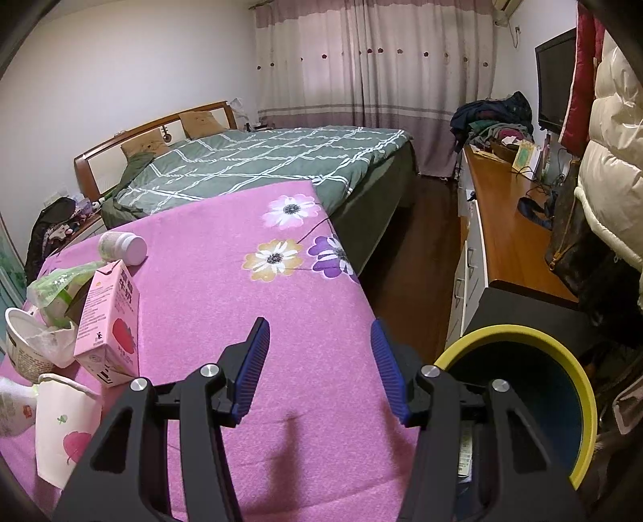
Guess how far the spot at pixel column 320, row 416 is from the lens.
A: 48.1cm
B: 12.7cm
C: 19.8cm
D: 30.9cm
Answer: B: 12.7cm
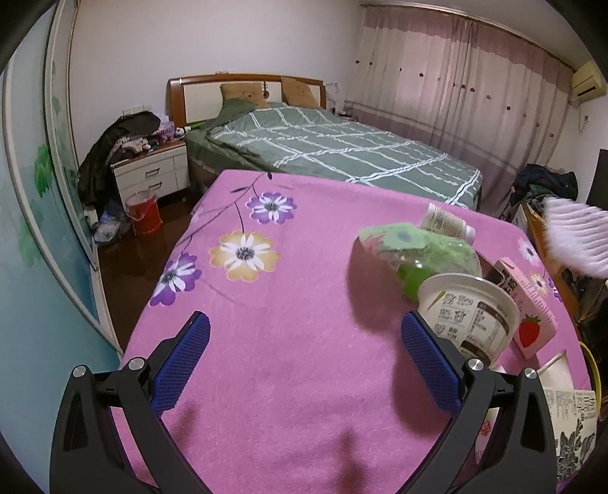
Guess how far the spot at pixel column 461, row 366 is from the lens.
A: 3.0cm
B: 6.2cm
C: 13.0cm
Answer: B: 6.2cm
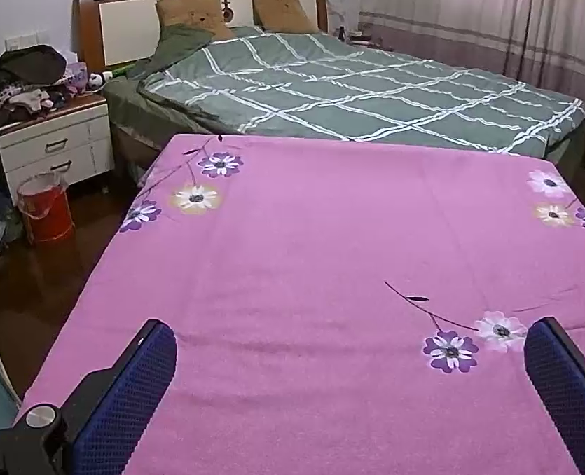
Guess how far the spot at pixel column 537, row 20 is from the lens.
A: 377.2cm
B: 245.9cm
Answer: B: 245.9cm
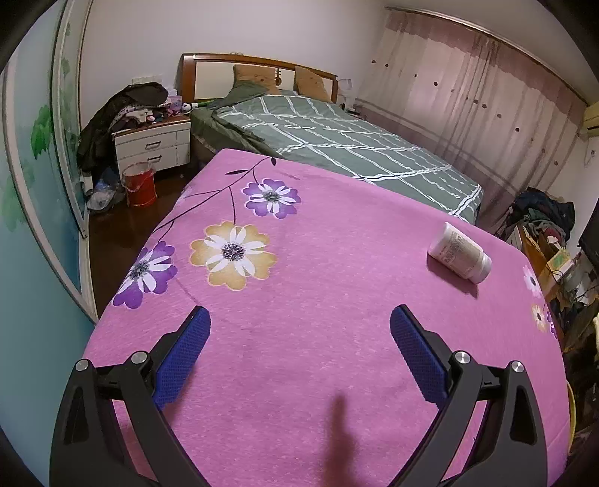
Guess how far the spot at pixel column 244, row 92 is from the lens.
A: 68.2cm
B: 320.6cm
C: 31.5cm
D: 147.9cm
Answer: D: 147.9cm
